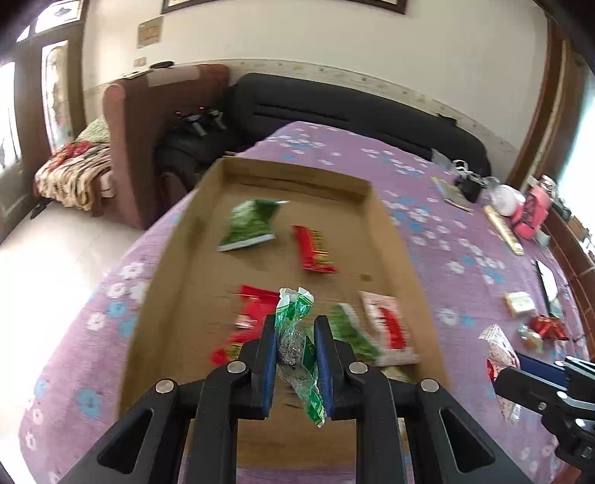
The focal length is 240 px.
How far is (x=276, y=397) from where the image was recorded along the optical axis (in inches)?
5.07

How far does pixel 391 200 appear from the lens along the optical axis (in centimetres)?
35.9

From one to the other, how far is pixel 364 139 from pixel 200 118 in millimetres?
967

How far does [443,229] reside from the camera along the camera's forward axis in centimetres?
32.8

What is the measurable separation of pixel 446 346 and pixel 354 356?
0.540ft

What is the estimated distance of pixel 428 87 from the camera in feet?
3.946

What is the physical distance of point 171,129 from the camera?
106.1cm

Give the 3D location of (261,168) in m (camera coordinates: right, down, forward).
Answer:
(-0.046, -0.095, 0.290)

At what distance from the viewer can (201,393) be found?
0.060 meters

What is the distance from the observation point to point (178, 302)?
166 millimetres

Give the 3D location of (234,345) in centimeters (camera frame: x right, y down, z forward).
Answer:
(-4.0, 6.4, 13.3)

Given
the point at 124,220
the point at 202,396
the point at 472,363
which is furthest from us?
the point at 124,220

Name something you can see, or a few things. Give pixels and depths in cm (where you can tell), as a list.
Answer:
- dark green pack [350,333]: 14.8 cm
- box [386,226]: 25.4 cm
- pink bottle [529,218]
- big green pack [249,223]: 20.4 cm
- long red pack [313,251]: 20.9 cm
- small green candy [296,342]: 10.6 cm

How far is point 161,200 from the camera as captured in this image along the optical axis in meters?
1.252

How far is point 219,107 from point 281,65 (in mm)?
547

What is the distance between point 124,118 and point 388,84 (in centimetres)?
158.4

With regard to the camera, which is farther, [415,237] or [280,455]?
[415,237]

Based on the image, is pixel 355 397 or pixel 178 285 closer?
pixel 355 397
